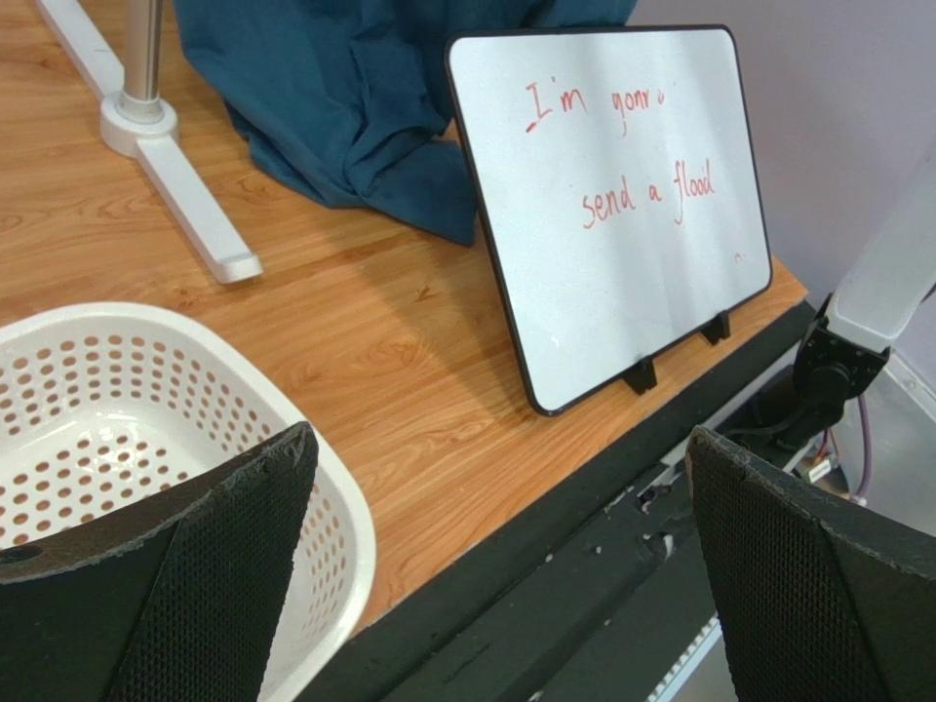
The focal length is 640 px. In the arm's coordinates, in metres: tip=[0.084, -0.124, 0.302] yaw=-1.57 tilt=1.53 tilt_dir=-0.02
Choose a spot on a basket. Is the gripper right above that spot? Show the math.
Basket: pixel (80, 408)
Spot straight below the gripper: (341, 639)
Gap right in the picture ≈ -0.170 m
Gap up in the picture ≈ 0.133 m
Picture right, in the arm's axes = (cos(yaw), sin(yaw)) = (cos(-1.57), sin(-1.57)) = (0.001, -1.000)
Picture up, in the arm's axes = (-sin(yaw), cos(yaw)) = (1.000, 0.001)
Move = gap right × picture right + gap up × picture up = -0.170 × (0.001, -1.000) + 0.133 × (1.000, 0.001) = (0.133, 0.170) m
Goal = tip + move = (0.084, -0.124) + (0.133, 0.170) = (0.217, 0.046) m
Length of the move = √(0.133² + 0.170²) = 0.216 m
Lined up (within 0.02 m)? 0.216 ≥ 0.02, so no
